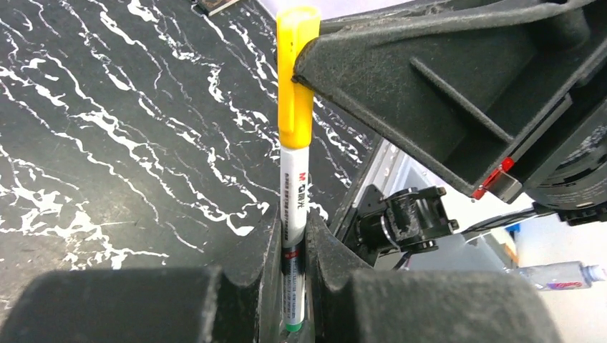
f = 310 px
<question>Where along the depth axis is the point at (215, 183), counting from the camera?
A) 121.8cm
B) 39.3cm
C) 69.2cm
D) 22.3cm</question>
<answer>B) 39.3cm</answer>
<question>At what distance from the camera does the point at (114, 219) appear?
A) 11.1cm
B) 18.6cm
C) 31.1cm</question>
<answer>C) 31.1cm</answer>
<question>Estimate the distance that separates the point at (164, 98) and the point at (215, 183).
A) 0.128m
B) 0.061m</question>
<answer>A) 0.128m</answer>
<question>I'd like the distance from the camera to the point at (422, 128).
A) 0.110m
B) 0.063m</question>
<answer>A) 0.110m</answer>
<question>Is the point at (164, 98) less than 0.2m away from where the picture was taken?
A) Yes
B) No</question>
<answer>B) No</answer>
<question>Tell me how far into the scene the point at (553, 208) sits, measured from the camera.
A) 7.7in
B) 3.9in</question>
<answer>A) 7.7in</answer>
